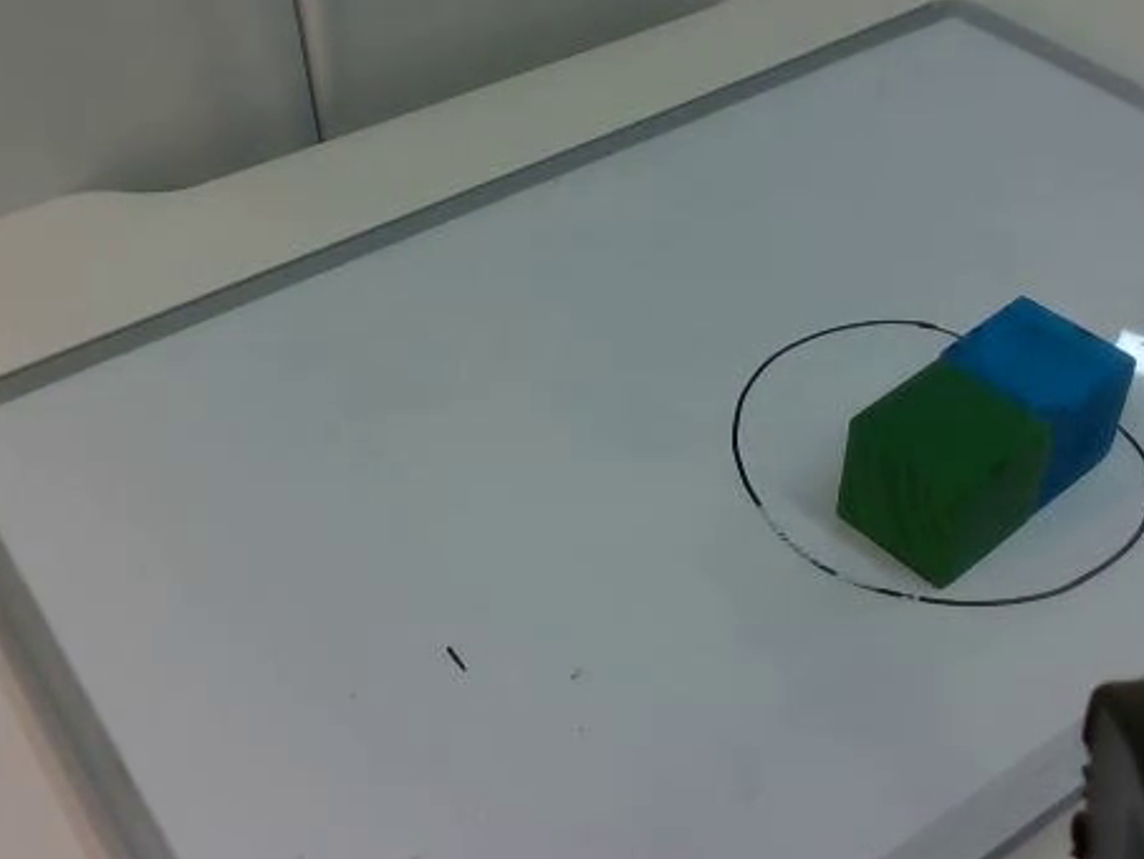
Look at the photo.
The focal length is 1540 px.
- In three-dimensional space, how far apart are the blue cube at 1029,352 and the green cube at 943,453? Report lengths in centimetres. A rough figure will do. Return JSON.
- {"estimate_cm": 6}
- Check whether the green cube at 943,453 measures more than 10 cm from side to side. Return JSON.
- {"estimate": false}
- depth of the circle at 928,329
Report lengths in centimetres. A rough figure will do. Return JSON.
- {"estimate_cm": 63}
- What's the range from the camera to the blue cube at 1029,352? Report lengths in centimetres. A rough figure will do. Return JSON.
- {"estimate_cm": 54}
